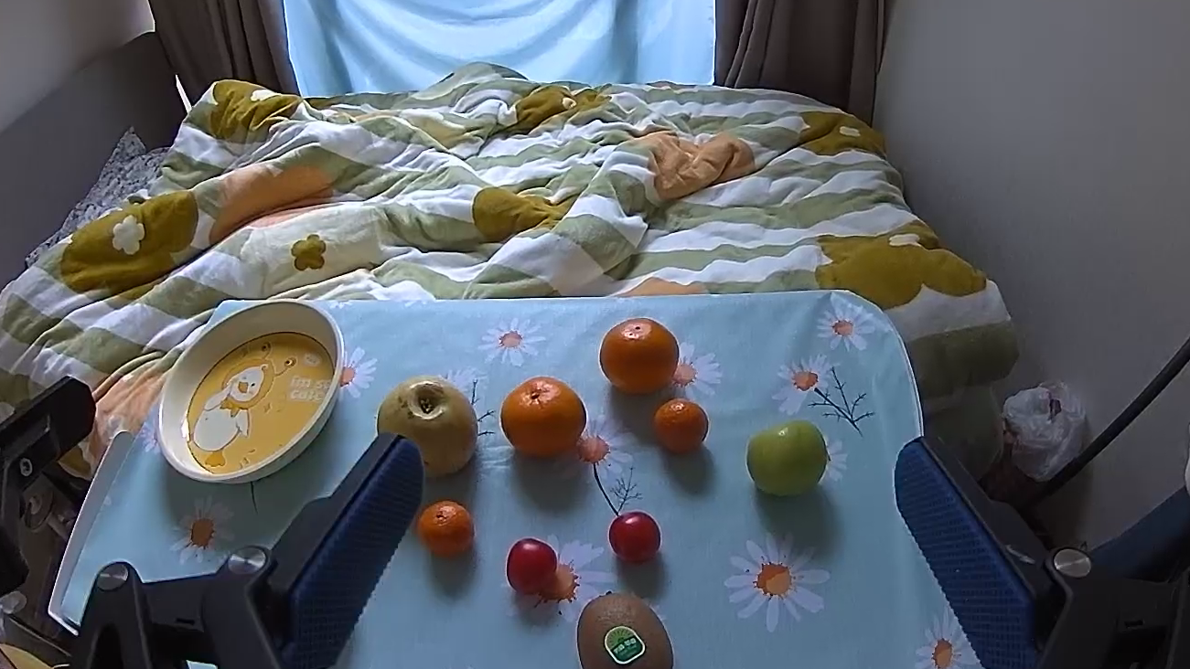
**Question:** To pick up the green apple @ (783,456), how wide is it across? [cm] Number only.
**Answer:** 5.0

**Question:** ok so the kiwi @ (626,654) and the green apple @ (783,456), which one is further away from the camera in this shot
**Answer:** green apple

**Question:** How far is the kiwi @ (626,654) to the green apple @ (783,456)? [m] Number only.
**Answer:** 0.155

